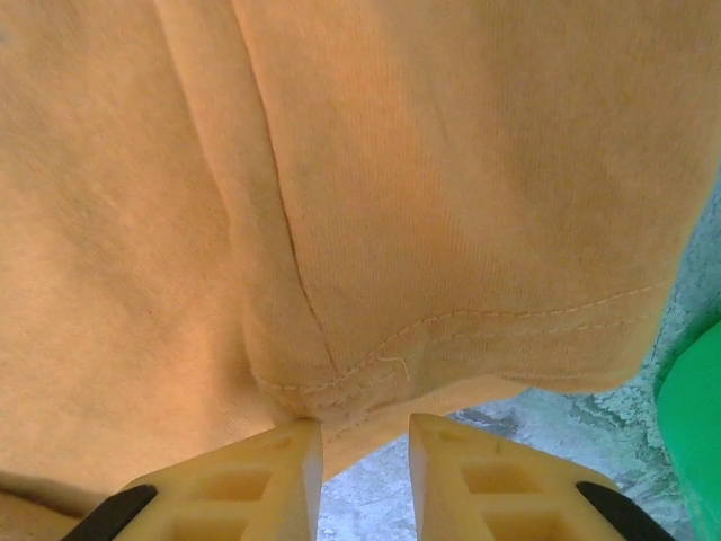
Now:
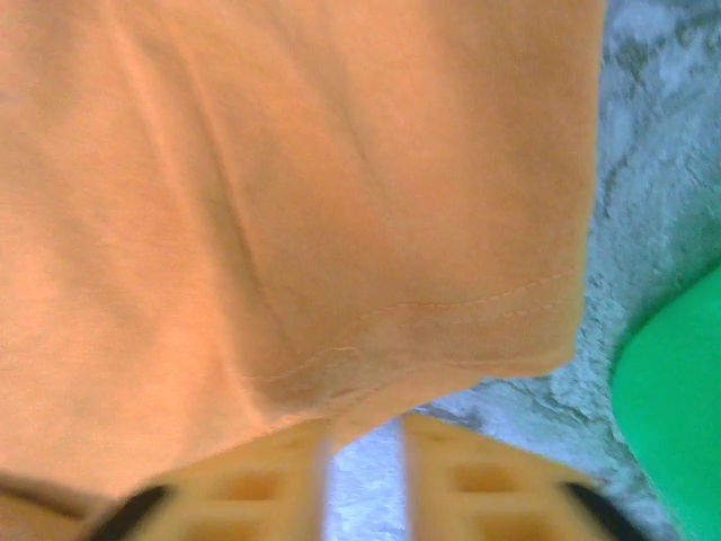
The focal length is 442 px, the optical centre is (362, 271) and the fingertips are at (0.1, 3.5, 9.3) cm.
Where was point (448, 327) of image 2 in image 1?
[511, 338]
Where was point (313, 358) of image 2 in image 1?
[355, 369]
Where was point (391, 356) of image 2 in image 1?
[440, 368]
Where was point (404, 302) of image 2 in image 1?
[466, 309]
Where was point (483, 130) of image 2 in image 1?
[593, 107]
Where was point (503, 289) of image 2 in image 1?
[583, 299]
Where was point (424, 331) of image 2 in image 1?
[482, 342]
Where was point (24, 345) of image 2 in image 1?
[24, 339]
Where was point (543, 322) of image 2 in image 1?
[621, 338]
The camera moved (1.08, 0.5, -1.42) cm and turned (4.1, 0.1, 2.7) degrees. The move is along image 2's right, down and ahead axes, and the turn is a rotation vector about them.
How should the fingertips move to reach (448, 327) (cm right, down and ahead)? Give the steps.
In image 1: (511, 338)
Lens distortion: small
Without the rotation = (511, 338) rotated by (-4.1, -0.1, -2.7) degrees = (516, 363)
Shift in x = 516 - 448 = 68 px
Pixels from centre = 516 - 362 = 154 px
Depth = (focal length * move right - pixels from centre * move ahead) / shift = (442 * 1.08 - 154 * (-1.42)) / 68 = (477.36 - (-218.68)) / 68 = 696.04 / 68 = 10.2 cm
Right of the camera = (x - centre x) * depth / focal length = (448 - 362) * 10.2 / 442 = 2.0 cm
Down from the camera = (y - centre y) * depth / focal length = (327 - 271) * 10.2 / 442 = 1.3 cm
Offset = (right, down, depth) - fingertips = (2.0, 1.3, 10.2) - (0.1, 3.5, 9.3) = (1.9, -2.2, 0.9) cm
Between the fingers? no
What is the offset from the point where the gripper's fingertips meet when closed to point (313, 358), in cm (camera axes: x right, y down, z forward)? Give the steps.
In image 1: (355, 369)
Lens distortion: small
Without the rotation = (355, 369) rotated by (-4.1, -0.1, -2.7) degrees = (360, 403)
Shift in x = 360 - 313 = 47 px
Pixels from centre = 360 - 362 = -2 px
Depth = (focal length * move right - pixels from centre * move ahead) / shift = (442 * 1.08 - (-2) * (-1.42)) / 47 = (477.36 - 2.84) / 47 = 474.52 / 47 = 10.1 cm
Right of the camera = (x - centre x) * depth / focal length = (313 - 362) * 10.1 / 442 = -1.1 cm
Down from the camera = (y - centre y) * depth / focal length = (358 - 271) * 10.1 / 442 = 2.0 cm
Offset = (right, down, depth) - fingertips = (-1.1, 2.0, 10.1) - (0.1, 3.5, 9.3) = (-1.2, -1.5, 0.8) cm
Between the fingers? maybe
